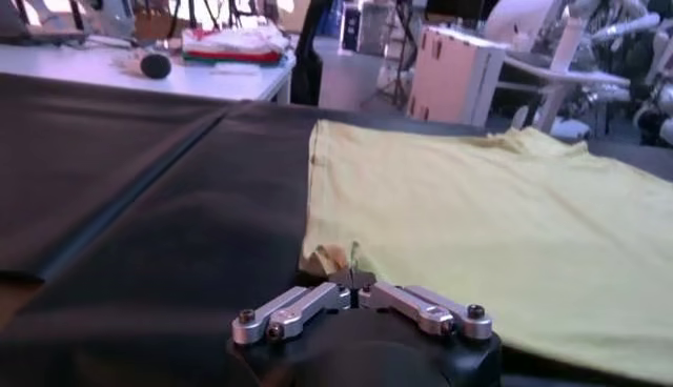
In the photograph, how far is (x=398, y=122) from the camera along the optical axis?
2.244 feet

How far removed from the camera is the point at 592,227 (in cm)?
42.4

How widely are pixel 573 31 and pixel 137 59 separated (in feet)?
4.923

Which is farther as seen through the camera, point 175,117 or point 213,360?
point 175,117

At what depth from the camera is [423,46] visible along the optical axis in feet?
5.677

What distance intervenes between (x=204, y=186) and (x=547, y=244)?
403 mm

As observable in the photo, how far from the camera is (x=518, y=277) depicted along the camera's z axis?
336mm

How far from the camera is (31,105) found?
1.894 feet

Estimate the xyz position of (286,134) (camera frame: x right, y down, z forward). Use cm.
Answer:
(-8.4, -10.1, 57.7)

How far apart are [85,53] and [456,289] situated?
1112 millimetres

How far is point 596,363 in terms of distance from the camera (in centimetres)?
25.5

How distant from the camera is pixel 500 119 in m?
3.471

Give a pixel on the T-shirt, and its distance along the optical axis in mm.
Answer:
(494, 201), 456 mm

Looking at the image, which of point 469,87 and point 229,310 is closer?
point 229,310

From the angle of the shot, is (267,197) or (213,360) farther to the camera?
(267,197)

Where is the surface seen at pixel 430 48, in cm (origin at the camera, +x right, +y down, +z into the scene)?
(44.3, -68.9, 162.7)

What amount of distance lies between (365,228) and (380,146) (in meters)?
0.228

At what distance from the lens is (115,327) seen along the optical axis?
244 mm
